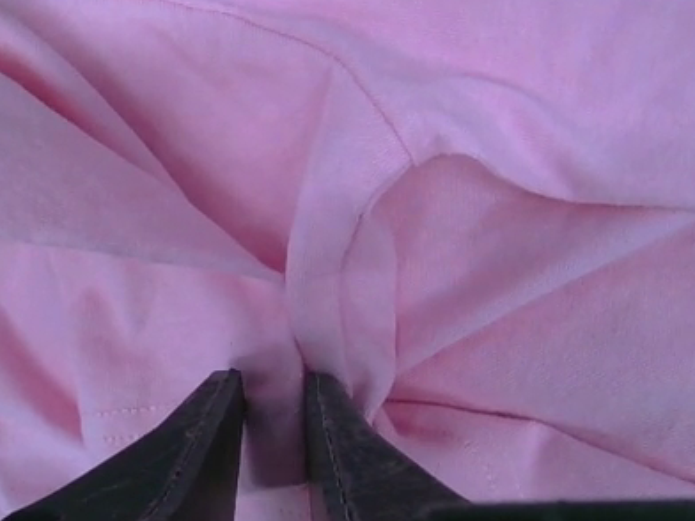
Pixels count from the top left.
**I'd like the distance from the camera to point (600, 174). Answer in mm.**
129 millimetres

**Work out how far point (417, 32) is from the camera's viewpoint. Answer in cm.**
14.0 centimetres

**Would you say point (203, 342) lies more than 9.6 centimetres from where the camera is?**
Yes

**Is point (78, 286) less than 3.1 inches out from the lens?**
No

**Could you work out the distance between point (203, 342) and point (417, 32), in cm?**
8.0 centimetres

